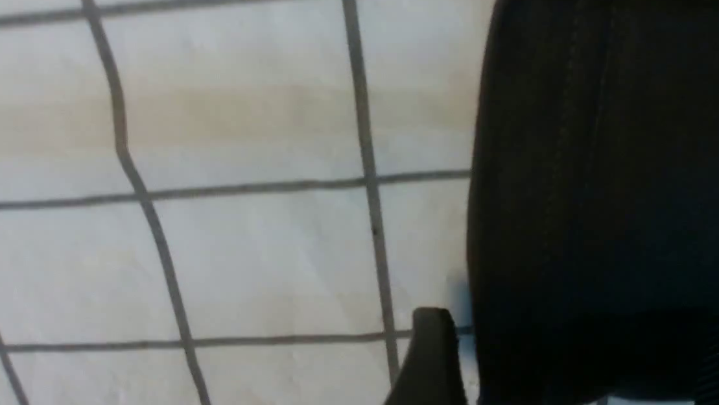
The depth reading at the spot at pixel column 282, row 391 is one hundred seventy millimetres.
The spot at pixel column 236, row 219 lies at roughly one hundred forty-nine millimetres from the camera.
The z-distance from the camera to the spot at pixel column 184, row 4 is one hundred thirty millimetres.
